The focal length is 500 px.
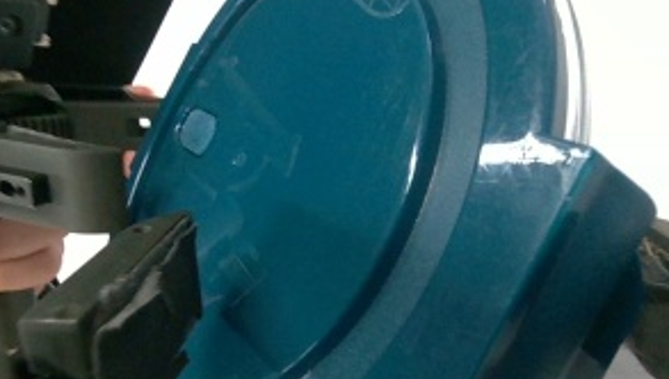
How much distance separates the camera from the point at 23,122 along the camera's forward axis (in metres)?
0.193

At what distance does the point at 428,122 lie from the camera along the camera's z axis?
7.3 cm

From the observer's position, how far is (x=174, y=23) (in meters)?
0.420

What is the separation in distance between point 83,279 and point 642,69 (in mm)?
137

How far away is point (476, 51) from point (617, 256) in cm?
3.5

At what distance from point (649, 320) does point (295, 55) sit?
0.083 meters

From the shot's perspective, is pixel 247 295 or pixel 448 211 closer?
pixel 448 211

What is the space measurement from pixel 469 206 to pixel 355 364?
0.089 ft

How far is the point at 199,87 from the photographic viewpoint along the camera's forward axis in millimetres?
153

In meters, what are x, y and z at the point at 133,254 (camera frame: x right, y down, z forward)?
(-0.031, 0.010, 0.078)

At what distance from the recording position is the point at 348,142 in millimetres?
85

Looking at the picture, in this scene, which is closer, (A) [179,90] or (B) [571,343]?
(B) [571,343]

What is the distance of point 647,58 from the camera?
127mm

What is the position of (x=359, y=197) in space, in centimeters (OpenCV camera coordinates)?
(0.4, 0.1, 7.9)

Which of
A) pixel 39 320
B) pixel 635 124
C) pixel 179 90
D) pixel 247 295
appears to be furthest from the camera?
pixel 179 90

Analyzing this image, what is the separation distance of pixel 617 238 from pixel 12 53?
0.745 feet

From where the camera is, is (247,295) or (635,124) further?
(635,124)

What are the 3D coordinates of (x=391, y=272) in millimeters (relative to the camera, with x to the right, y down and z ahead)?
(8, 12, 71)

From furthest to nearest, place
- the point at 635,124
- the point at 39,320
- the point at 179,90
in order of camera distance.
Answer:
the point at 179,90 > the point at 635,124 > the point at 39,320

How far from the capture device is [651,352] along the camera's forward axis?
0.074 metres

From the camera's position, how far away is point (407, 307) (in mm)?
66

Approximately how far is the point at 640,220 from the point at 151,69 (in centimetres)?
41.8

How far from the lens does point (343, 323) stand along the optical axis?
0.237ft
